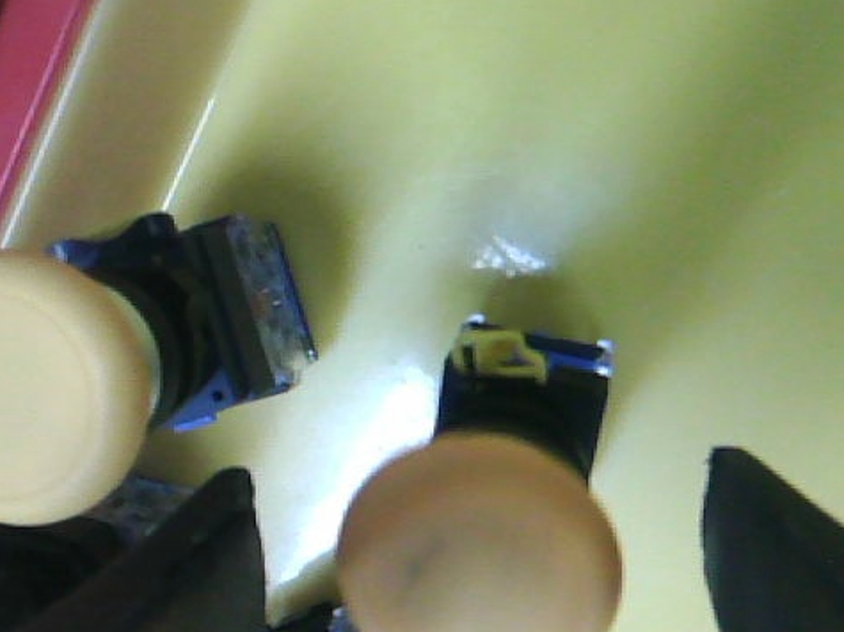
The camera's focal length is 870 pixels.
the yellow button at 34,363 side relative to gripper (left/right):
Left
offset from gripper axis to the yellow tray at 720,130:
Right 0.05m, then up 0.04m
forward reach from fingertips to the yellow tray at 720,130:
0.07m
